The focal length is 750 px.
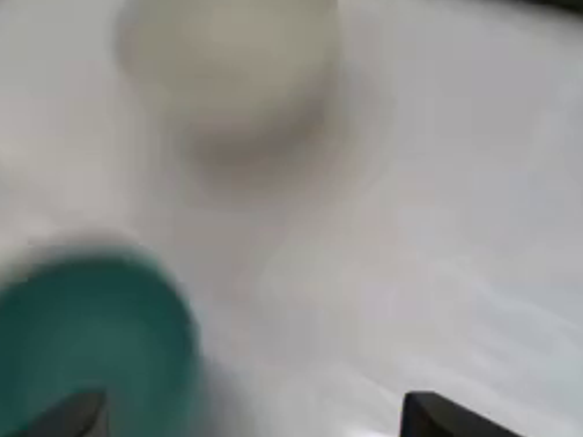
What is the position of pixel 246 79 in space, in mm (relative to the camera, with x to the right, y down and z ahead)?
(-34, -97, 541)

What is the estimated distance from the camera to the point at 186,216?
0.493 m

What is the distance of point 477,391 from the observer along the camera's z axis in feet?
1.327

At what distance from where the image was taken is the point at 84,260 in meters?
0.414

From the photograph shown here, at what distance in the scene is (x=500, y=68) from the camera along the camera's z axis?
20.22 inches

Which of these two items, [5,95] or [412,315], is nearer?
[412,315]

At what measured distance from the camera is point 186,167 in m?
0.515

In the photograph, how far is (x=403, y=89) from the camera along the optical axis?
0.519 metres

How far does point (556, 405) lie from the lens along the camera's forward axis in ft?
1.296

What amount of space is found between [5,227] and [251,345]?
20.6 cm

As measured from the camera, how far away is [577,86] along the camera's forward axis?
49.6 cm

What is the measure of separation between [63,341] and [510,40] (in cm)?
34.5

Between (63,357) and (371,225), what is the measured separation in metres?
0.202

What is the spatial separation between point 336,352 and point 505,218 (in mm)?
125

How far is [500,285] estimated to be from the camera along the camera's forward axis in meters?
0.434

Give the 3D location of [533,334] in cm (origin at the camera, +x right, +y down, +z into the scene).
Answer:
(12.6, 6.3, 41.7)

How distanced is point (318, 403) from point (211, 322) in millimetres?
83

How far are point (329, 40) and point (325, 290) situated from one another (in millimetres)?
180

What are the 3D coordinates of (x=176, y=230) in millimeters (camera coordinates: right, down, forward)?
(-76, 8, 488)

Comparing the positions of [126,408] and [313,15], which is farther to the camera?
[313,15]
